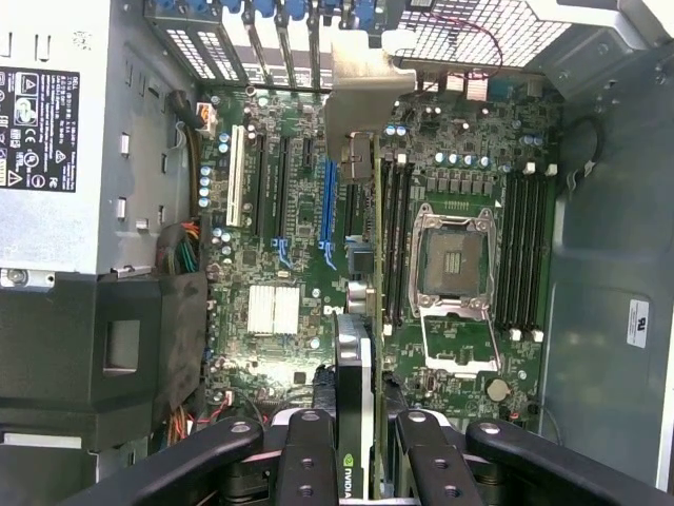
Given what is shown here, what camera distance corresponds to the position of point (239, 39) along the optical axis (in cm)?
28.0

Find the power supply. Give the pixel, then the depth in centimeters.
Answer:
(63, 138), 22.1 centimeters

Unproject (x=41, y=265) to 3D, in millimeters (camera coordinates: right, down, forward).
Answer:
(-160, 4, 223)

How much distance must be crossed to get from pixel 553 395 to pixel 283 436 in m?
0.339

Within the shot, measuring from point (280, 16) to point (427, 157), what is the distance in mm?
175

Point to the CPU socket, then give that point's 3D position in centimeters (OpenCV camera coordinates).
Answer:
(455, 258), at (10.8, 0.1, 37.5)

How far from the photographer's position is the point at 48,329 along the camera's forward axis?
22.3cm

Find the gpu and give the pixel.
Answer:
[358,328]

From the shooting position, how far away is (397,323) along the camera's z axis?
37.0 cm

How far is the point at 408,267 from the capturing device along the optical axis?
375mm

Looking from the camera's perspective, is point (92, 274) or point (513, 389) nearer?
point (92, 274)

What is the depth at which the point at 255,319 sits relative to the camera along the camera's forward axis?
0.368m

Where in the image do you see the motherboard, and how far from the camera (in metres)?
(275, 317), 0.370 metres

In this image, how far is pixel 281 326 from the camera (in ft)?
1.214

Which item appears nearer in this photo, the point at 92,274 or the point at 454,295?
the point at 92,274

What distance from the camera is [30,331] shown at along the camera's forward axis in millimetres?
223

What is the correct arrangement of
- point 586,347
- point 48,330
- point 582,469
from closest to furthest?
1. point 582,469
2. point 48,330
3. point 586,347

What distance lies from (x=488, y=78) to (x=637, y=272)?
0.190m

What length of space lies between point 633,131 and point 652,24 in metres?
0.072

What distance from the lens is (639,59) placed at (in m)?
0.251

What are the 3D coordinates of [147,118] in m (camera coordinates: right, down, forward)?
(-0.126, -0.094, 0.277)
